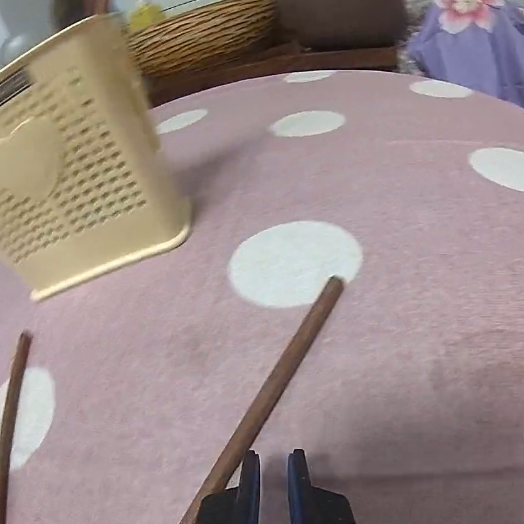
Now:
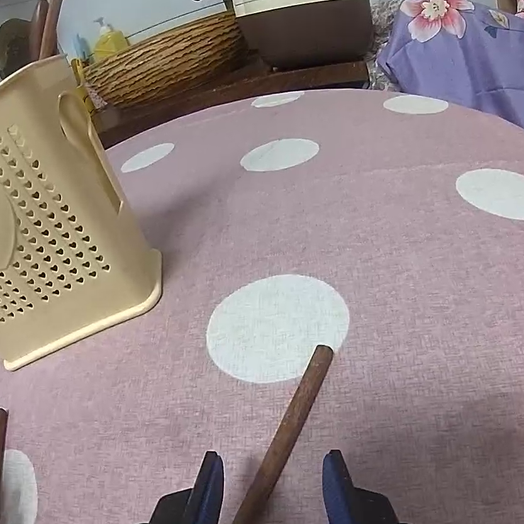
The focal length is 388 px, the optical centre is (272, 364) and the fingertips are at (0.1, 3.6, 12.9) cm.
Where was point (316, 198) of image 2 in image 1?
[339, 161]
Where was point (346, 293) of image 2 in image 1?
[360, 238]
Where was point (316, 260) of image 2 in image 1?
[335, 210]
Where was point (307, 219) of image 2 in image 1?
[330, 177]
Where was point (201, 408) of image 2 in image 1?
[220, 326]
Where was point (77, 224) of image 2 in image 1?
[120, 159]
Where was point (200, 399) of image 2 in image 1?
[219, 319]
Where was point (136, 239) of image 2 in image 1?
[169, 185]
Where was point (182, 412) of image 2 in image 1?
[202, 330]
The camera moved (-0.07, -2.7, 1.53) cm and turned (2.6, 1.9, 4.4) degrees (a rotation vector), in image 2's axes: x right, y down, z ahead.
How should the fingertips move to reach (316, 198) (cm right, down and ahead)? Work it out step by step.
Match in image 1: (339, 161)
Lens distortion: too large to triangulate
Depth ≈ 24.4 cm
Right of the camera ≈ 3.0 cm
Down from the camera ≈ -11.2 cm
Offset = (right, down, depth) − fingertips = (3.0, -11.2, 24.4) − (0.1, 3.6, 12.9) = (2.9, -14.8, 11.5) cm
Would the fingertips close on that exact spot? no
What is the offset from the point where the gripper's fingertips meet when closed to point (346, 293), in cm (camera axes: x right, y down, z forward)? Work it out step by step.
Match in image 1: (360, 238)
Lens distortion: too large to triangulate
Depth ≈ 18.7 cm
Right of the camera = (x − centre x) × depth ÷ focal length = (346 − 272) × 18.7 ÷ 388 = 3.6 cm
Down from the camera = (y − centre y) × depth ÷ focal length = (293 − 364) × 18.7 ÷ 388 = -3.4 cm
Offset = (right, down, depth) − fingertips = (3.6, -3.4, 18.7) − (0.1, 3.6, 12.9) = (3.5, -7.0, 5.8) cm
Would the fingertips close on that exact spot? no
